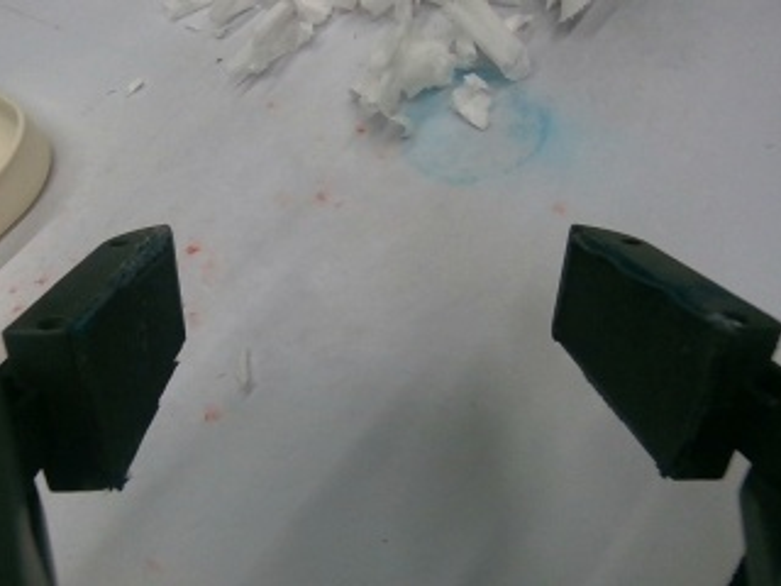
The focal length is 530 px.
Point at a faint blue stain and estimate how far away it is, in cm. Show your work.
Position in the image: (464, 155)
Endpoints: (405, 145), (550, 108)
Apparent span = √((550 - 405)² + (145 - 108)²) = 150 px
Physical span ≈ 4.5 cm
Distance from the camera = focal length × physical span / apparent span = 530 × 4.5 / 150 = 15.9 cm
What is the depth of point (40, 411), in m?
0.073
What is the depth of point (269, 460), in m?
0.133
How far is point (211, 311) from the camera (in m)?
0.160
